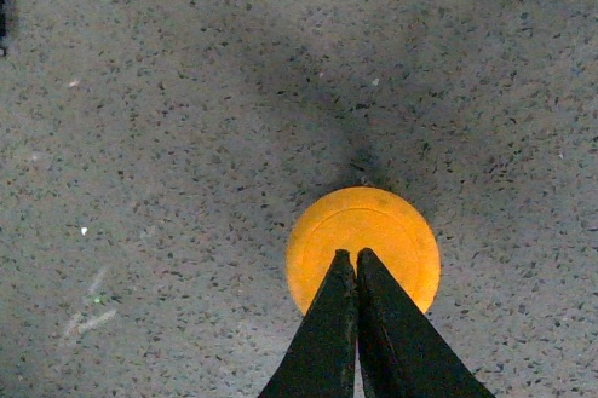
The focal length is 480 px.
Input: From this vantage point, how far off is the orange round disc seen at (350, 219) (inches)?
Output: 4.6 in
